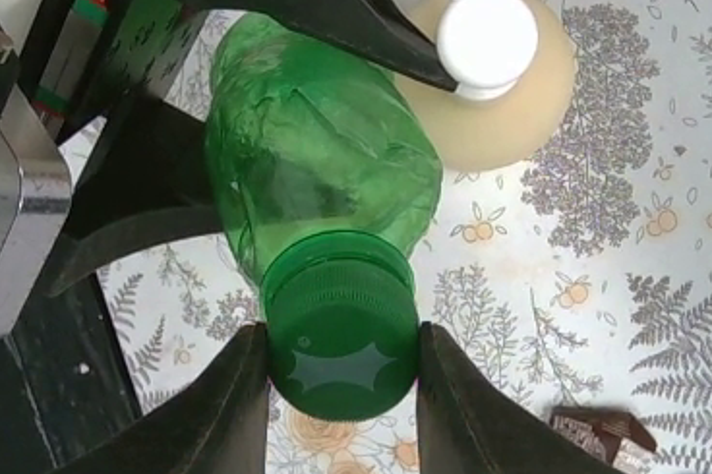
Input: In pixel coordinates with the origin at the top-left and y increasing downward, which has the smaller y value: the green cap at (337, 293) or the translucent green plastic bottle at (324, 163)?
Output: The translucent green plastic bottle
Input: Suppose the green cap at (337, 293) gets the label 'larger item' and the translucent green plastic bottle at (324, 163) gets 'smaller item'. Is that labeling mistaken?
Output: Yes
Input: After setting the jaws for the translucent green plastic bottle at (324, 163) and then reaching for the green cap at (337, 293), is the jaw gap too wide or too narrow?
Output: Too wide
